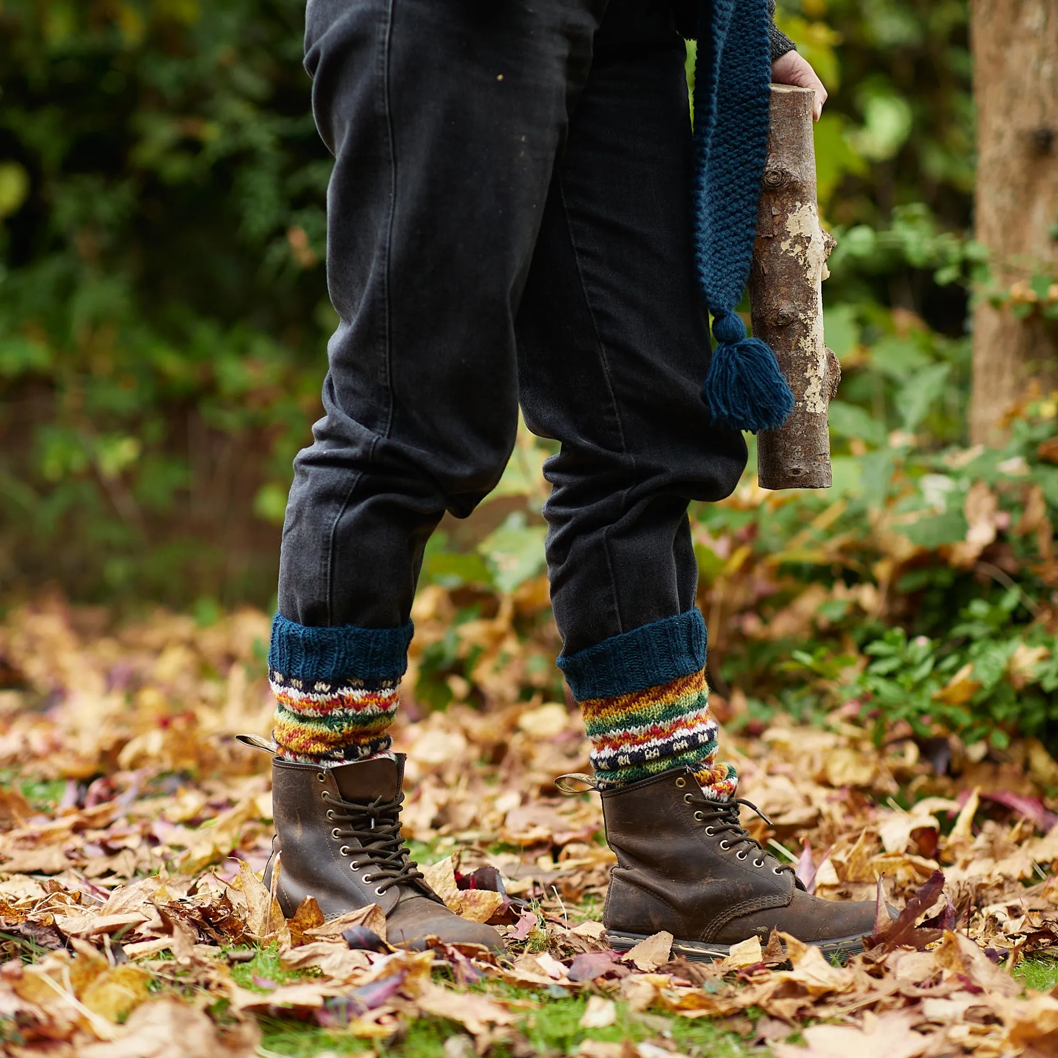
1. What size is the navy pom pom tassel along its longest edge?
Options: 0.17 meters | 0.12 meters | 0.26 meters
0.12 meters
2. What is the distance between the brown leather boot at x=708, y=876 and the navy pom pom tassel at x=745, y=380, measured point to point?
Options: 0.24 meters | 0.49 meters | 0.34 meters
0.49 meters
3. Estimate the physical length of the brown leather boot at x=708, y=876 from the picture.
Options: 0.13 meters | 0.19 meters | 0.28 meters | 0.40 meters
0.28 meters
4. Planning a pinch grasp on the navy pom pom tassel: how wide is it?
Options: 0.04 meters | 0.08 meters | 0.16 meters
0.08 meters
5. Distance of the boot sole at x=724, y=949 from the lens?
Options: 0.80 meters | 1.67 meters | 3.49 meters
1.67 meters
